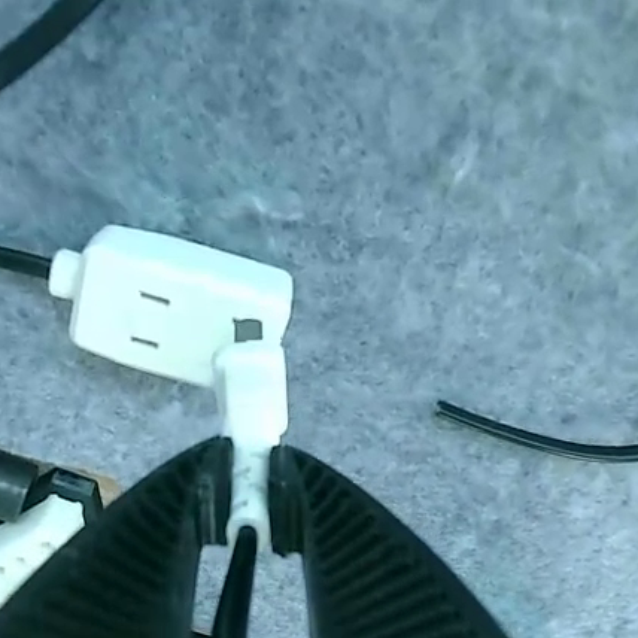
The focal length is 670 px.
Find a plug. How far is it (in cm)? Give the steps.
Position in the image: (160, 301)
Opposite edges: (49, 271), (281, 340)
Span in pixels = sqrt((281 - 49)^2 + (340 - 271)^2) = 242 px
True span ≈ 5.8 cm
Distance from the camera = focal length * true span / span in pixels = 670 * 5.8 / 242 = 16.1 cm
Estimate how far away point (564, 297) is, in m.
0.177
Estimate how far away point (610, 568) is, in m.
0.224
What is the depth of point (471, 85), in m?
0.153
